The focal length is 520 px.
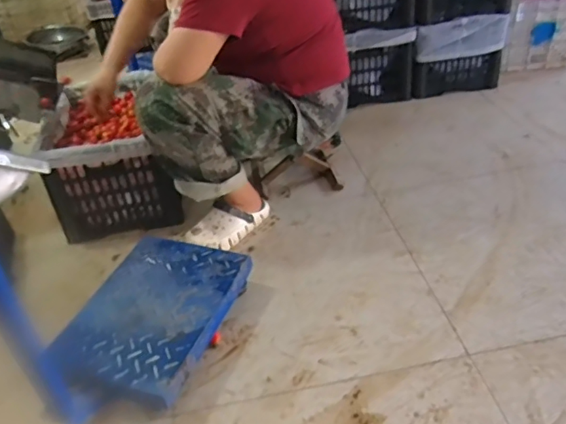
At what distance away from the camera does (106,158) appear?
1311 mm

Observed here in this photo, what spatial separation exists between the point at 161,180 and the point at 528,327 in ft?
3.138

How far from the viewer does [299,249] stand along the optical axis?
1324mm

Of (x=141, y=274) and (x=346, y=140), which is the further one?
(x=346, y=140)

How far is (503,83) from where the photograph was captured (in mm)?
1953

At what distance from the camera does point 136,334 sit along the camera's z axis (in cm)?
103.1

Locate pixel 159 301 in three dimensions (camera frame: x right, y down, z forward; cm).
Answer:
(-26.6, 19.3, 110.9)

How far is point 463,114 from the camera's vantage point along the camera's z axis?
5.819 feet

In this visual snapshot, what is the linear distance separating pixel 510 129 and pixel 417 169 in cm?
41.0

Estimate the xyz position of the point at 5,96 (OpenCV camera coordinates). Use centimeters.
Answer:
(-70.1, -29.2, 129.8)

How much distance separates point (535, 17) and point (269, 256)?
1.524m

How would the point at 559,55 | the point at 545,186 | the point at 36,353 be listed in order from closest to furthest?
the point at 36,353, the point at 545,186, the point at 559,55

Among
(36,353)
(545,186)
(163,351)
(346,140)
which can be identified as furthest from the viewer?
(346,140)

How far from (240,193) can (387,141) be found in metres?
0.579

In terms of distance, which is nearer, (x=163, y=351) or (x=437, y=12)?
(x=163, y=351)

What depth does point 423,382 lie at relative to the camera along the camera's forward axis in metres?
1.003

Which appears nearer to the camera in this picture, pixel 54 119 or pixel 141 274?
pixel 141 274

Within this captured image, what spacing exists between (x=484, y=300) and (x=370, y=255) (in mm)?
284

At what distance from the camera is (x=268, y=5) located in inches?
42.41

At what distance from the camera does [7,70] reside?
4.886 ft

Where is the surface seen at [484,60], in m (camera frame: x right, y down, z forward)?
(0.751, -0.567, 1.935)

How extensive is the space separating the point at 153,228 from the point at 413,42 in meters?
1.128

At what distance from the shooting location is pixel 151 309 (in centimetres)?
109.2
